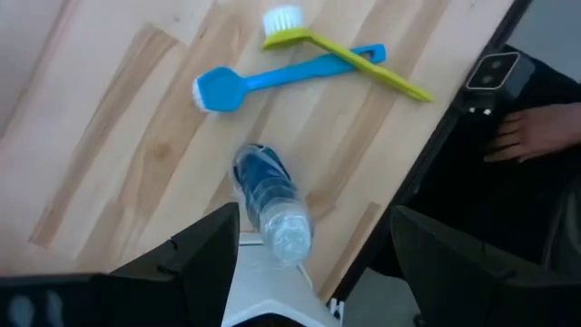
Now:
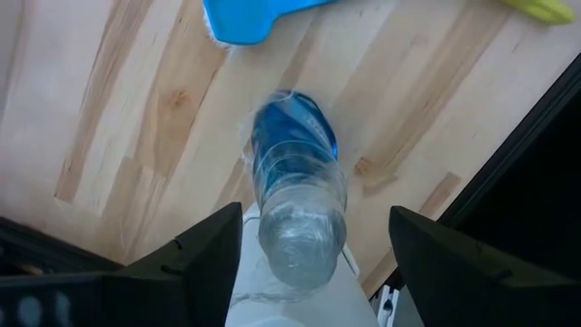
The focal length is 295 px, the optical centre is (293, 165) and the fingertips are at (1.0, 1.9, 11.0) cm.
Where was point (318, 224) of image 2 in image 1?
[301, 222]
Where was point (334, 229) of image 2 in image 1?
[310, 226]
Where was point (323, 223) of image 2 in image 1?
[304, 221]
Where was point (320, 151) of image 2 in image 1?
[290, 184]
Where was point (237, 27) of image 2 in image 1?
[219, 99]
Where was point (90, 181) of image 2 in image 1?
[70, 225]
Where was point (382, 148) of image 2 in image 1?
[324, 186]
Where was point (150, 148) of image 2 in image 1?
[134, 193]
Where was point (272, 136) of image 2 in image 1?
[258, 175]
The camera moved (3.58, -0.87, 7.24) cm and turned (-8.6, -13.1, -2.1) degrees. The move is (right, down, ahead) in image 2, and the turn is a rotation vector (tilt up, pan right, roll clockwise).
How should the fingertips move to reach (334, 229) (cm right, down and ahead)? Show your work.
Match in image 1: (310, 226)
Lens distortion: small
Corrected for the turn = (310, 226) rotated by (8.6, 13.1, 2.1) degrees = (377, 184)
Parallax in y = 184 - 229 = -45 px
Pixels from centre = 184 - 165 = 19 px
Depth = (focal length * move down - pixels from centre * move ahead) / parallax = (295 * (-0.87) - 19 * 7.24) / (-45) = (-256.65 - 137.56) / (-45) = -394.21 / (-45) = 8.8 cm
Right of the camera = (x - centre x) * depth / focal length = (334 - 293) * 8.8 / 295 = 1.2 cm
Down from the camera = (y - centre y) * depth / focal length = (229 - 165) * 8.8 / 295 = 1.9 cm
Offset = (right, down, depth) - fingertips = (1.2, 1.9, 8.8) - (1.0, 1.9, 11.0) = (0.2, 0.0, -2.2) cm
Between the fingers? yes
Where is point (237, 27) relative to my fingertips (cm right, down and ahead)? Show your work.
Match in image 1: (219, 99)
Lens distortion: small
Corrected for the turn = (219, 99) rotated by (8.6, 13.1, 2.1) degrees = (290, 52)
Parallax in x = 290 - 237 = 53 px
Pixels from centre = 290 - 293 = -3 px
Depth = (focal length * move right - pixels from centre * move ahead) / parallax = (295 * 3.58 - (-3) * 7.24) / 53 = (1056.1 - (-21.72)) / 53 = 1077.82 / 53 = 20.3 cm
Right of the camera = (x - centre x) * depth / focal length = (237 - 293) * 20.3 / 295 = -3.9 cm
Down from the camera = (y - centre y) * depth / focal length = (27 - 165) * 20.3 / 295 = -9.5 cm
Offset = (right, down, depth) - fingertips = (-3.9, -9.5, 20.3) - (1.0, 1.9, 11.0) = (-4.9, -11.4, 9.3) cm
Between the fingers? no
